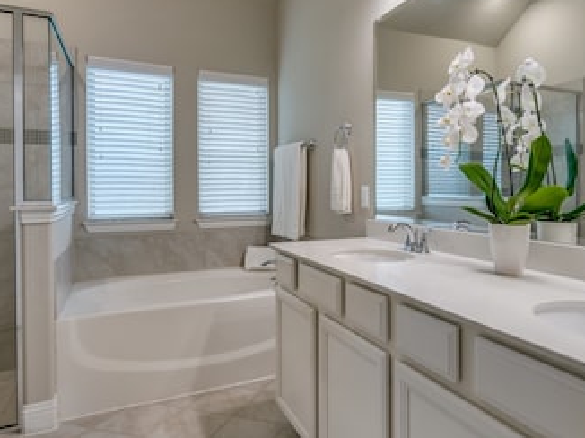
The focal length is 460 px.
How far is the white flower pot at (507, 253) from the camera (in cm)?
138.5
